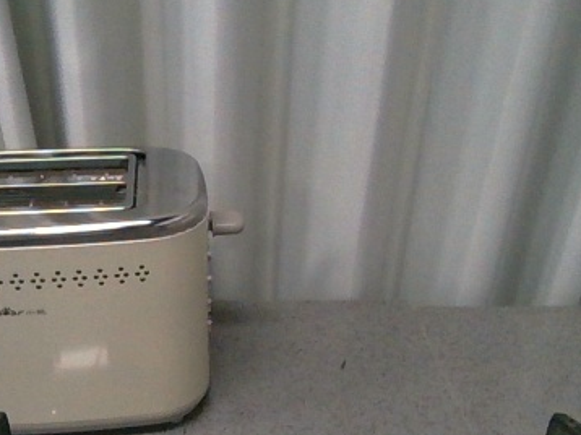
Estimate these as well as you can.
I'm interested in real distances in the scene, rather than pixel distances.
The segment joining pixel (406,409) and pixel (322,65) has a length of 31.0cm.
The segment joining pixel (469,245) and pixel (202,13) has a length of 34.2cm.
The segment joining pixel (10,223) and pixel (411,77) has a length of 38.1cm.
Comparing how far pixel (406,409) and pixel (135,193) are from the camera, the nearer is pixel (135,193).
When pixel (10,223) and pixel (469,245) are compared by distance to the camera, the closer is pixel (10,223).
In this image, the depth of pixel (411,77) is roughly 61.2cm.
